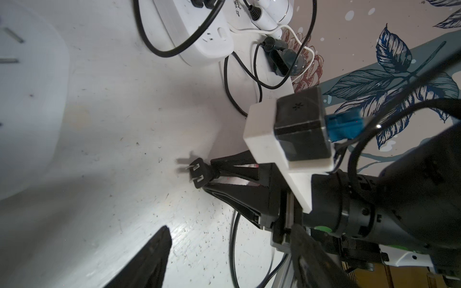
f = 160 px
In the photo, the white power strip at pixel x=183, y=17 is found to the left of the gripper.
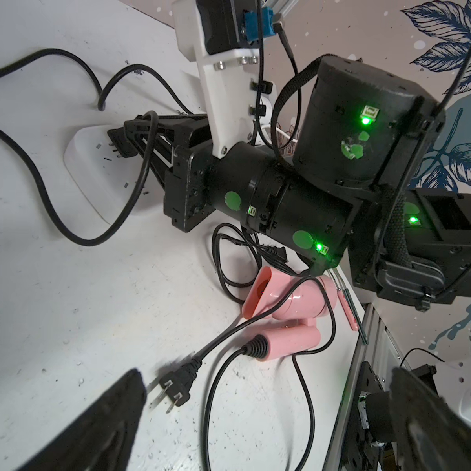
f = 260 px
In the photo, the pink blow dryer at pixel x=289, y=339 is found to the right of the gripper.
